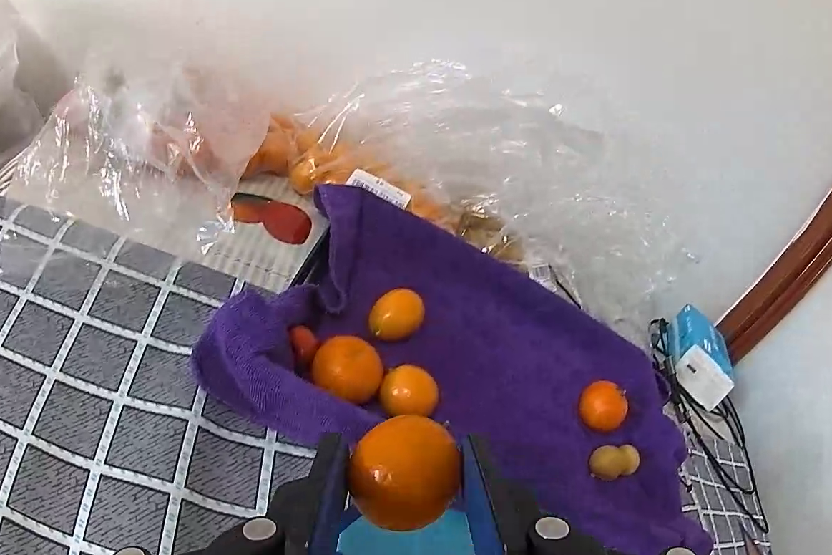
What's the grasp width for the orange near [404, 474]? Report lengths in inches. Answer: around 1.2 inches
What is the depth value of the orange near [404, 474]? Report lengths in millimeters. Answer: around 107 millimeters
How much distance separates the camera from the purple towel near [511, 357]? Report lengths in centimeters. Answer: around 34.6 centimeters
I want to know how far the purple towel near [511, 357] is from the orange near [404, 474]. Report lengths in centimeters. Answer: around 25.5 centimeters
